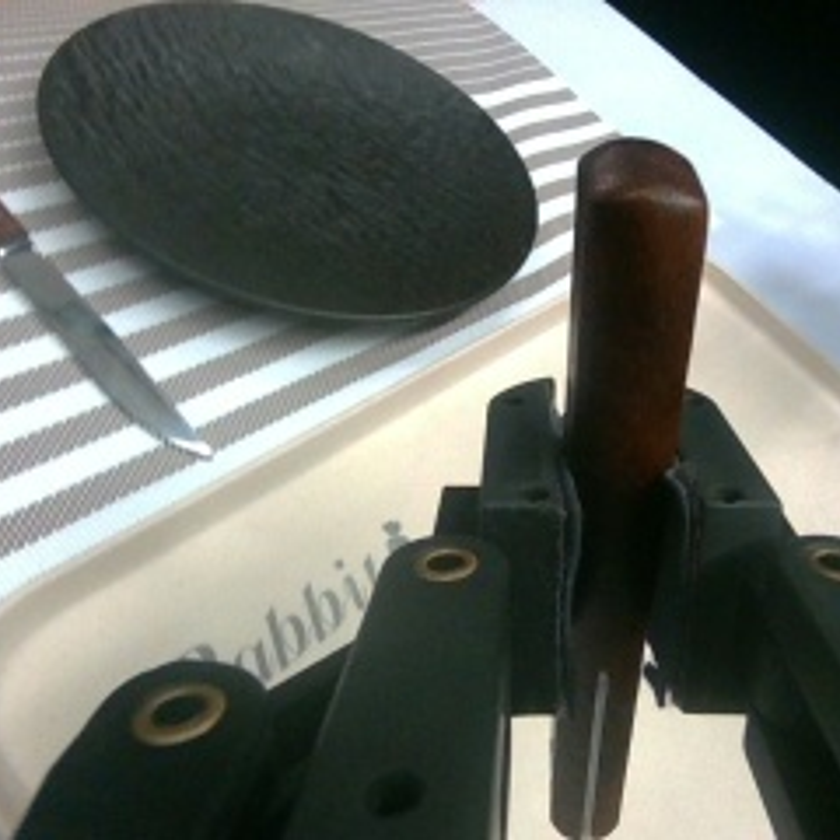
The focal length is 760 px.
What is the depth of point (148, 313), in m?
0.27
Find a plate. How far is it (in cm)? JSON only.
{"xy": [264, 145], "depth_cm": 33.8}
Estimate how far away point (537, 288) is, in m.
0.36
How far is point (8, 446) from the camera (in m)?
0.23
